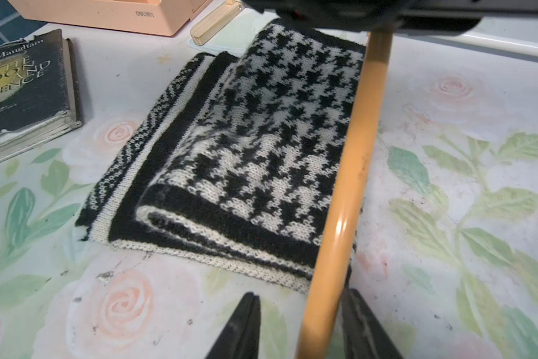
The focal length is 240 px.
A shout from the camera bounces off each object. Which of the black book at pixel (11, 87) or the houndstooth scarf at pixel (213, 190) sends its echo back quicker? the houndstooth scarf
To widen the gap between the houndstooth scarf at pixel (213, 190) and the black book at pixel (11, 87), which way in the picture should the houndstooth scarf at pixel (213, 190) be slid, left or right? right
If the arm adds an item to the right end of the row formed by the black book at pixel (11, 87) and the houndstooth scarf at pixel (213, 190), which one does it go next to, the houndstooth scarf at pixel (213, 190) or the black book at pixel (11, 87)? the houndstooth scarf
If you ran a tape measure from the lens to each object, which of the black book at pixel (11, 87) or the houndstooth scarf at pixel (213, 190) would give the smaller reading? the houndstooth scarf
